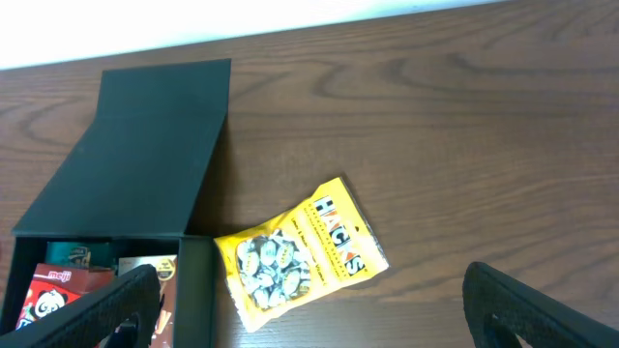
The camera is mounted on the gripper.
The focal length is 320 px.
If you swept your gaze across the photo from one side edge to the other, which edge, left or right, should you start from to reach the red packet located at (61, 283) as late as possible?
right
In the picture, is moving to the red packet located at (61, 283) from the centre a move away from or towards the left edge?
towards
